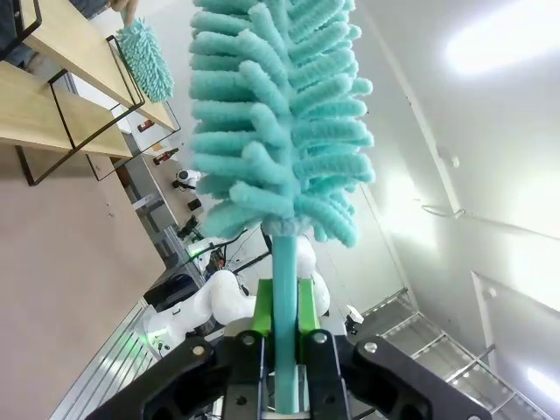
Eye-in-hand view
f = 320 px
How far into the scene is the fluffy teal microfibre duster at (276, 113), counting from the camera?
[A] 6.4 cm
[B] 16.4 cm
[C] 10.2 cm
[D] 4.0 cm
C
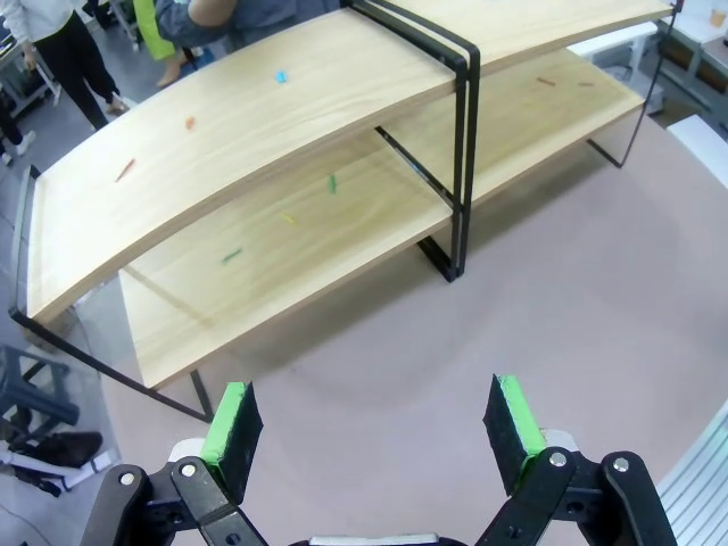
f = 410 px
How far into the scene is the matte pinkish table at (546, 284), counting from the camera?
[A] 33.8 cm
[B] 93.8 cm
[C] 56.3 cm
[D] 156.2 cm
C
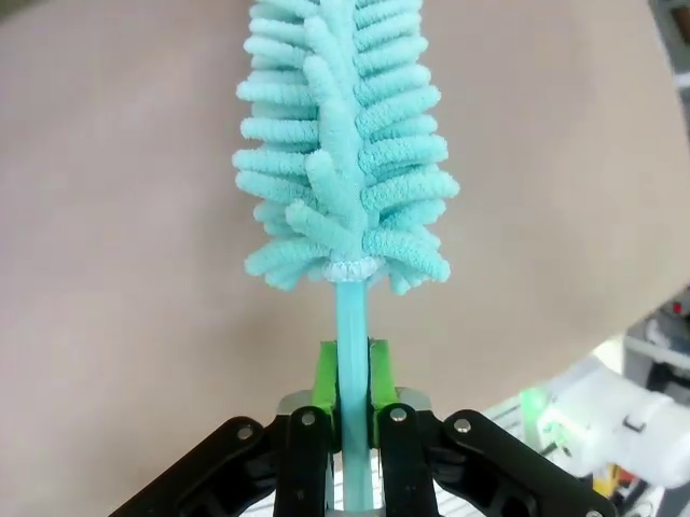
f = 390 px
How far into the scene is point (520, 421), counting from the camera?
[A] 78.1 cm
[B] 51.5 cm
B
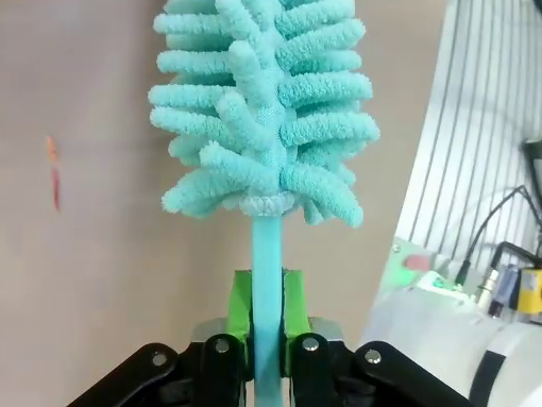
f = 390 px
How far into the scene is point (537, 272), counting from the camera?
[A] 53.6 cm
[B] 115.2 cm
A
